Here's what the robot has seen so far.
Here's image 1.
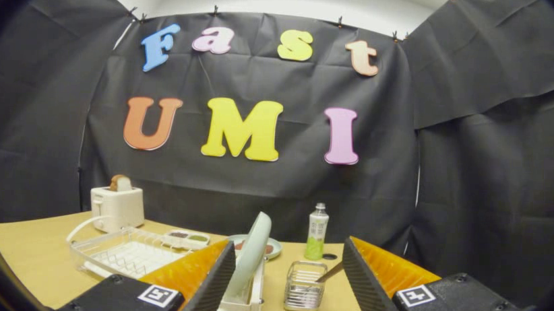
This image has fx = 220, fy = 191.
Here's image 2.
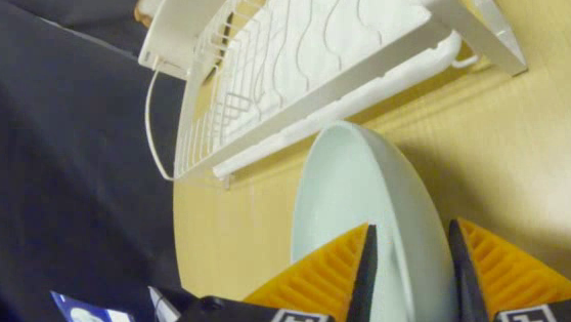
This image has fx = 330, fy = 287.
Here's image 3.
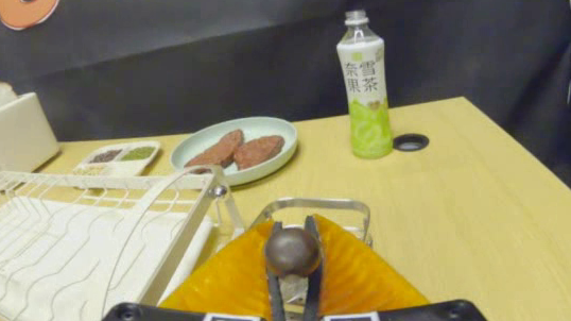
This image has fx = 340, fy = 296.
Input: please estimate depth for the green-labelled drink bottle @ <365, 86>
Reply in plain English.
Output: Approximately 15.8 inches.
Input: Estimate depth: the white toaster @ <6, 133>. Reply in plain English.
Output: 19.6 inches or so.
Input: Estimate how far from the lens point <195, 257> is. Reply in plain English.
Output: Estimated at 12.1 inches.
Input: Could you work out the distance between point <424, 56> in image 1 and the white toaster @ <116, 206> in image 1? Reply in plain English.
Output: About 63.6 inches apart.
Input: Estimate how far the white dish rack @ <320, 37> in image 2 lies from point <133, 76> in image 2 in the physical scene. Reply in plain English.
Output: Roughly 36.1 inches.
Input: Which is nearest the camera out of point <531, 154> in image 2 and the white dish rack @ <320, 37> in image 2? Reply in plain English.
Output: point <531, 154> in image 2
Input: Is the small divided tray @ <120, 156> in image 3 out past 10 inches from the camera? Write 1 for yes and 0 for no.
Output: 1
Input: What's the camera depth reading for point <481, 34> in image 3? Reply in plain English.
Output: I'd estimate 24.3 inches.
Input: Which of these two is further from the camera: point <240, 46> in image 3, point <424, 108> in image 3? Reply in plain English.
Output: Point <240, 46> in image 3.
